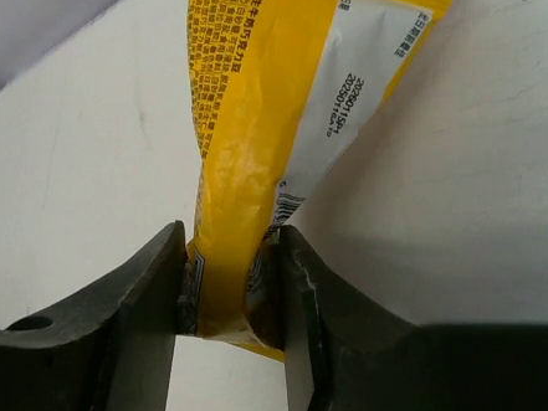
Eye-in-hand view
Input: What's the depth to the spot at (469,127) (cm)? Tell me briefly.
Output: About 12.4 cm from the camera.
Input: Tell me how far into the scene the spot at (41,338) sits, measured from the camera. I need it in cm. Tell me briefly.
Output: Depth: 6.2 cm.
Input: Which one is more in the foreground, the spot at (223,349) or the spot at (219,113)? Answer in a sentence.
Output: The spot at (219,113) is the nearer one.
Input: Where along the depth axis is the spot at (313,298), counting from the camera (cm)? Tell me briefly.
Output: 9.1 cm or so.
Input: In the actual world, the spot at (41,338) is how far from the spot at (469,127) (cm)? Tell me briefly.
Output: roughly 10.7 cm
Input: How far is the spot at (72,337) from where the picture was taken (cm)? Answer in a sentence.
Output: The camera is 6.5 cm from the spot at (72,337).
